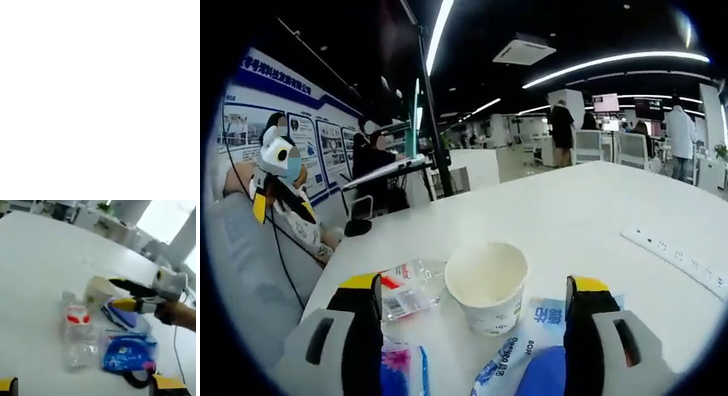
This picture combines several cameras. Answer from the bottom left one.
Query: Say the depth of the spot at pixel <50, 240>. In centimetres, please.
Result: The camera is separated from the spot at pixel <50, 240> by 62.5 cm.
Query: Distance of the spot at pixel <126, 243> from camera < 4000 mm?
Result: yes
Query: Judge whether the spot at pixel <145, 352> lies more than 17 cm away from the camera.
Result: yes
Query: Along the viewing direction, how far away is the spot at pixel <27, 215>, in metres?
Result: The spot at pixel <27, 215> sits 0.811 m from the camera.
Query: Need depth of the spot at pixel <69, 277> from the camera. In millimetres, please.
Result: Along the camera's viewing axis, the spot at pixel <69, 277> is 469 mm out.
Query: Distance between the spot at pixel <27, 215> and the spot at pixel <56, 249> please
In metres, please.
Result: The Euclidean distance from the spot at pixel <27, 215> to the spot at pixel <56, 249> measures 0.513 m.
